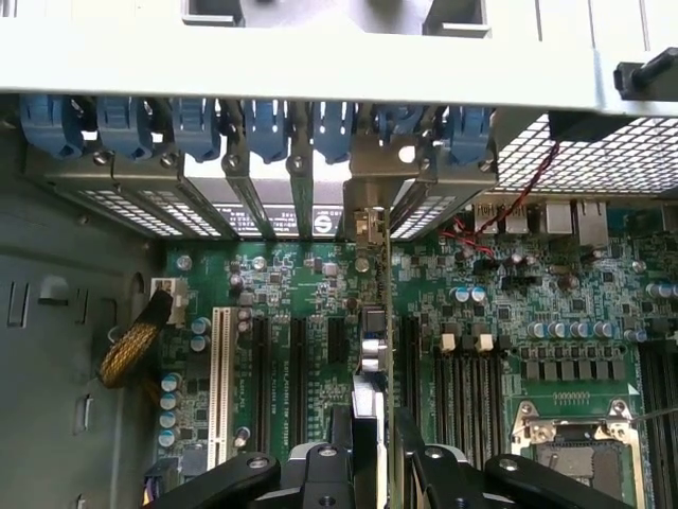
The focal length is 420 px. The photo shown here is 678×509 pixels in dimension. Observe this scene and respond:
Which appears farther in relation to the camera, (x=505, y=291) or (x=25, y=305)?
(x=505, y=291)

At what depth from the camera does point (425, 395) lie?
23.2 cm

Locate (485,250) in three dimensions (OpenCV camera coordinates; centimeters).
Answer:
(8.6, -0.5, 24.2)

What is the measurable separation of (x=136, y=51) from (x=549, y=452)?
0.26m

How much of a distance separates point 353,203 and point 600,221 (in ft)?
0.48

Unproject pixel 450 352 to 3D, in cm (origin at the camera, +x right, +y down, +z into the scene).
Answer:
(6.3, 5.2, 23.2)

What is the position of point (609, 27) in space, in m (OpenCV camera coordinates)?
(0.199, -0.170, 0.302)

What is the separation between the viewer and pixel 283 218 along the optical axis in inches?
7.57

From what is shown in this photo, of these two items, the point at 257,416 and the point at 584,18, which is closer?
the point at 257,416

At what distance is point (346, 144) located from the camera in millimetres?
125

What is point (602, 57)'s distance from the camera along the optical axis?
0.10 metres

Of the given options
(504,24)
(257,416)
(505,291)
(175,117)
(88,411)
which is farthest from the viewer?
(504,24)

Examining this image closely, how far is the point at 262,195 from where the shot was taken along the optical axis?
6.09 inches

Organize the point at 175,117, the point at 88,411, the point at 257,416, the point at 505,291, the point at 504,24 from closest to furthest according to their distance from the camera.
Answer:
the point at 175,117
the point at 88,411
the point at 257,416
the point at 505,291
the point at 504,24

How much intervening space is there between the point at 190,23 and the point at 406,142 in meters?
0.17

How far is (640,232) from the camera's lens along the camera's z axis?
252 mm

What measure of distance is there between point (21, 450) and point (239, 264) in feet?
0.42

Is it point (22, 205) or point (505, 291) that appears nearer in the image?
point (22, 205)

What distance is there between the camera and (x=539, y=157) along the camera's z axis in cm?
16.9

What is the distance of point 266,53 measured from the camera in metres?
0.09

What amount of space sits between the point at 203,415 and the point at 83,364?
0.08 metres

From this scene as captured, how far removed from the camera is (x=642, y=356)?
9.58 inches

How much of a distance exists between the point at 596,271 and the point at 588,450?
0.10 metres
